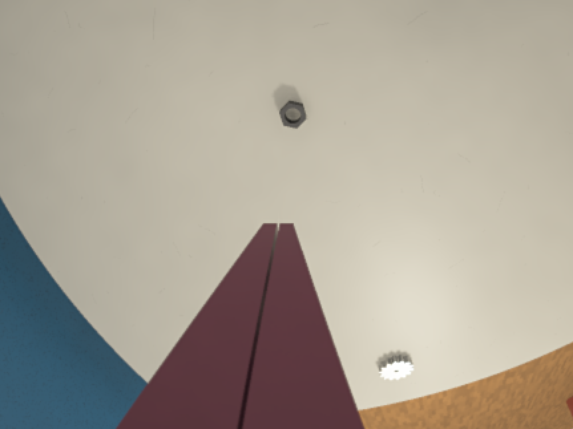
fingertips to the gear along approach axis: 18.5 cm
the gear L/R of the gripper: Right
sideways and up-down end effector shift to the point at <235, 1>: Left: 4.7 cm / up: 9.5 cm
remaining TCP advance to the nut: 17.3 cm
end effector approach offset of the point at <235, 1>: 17.6 cm
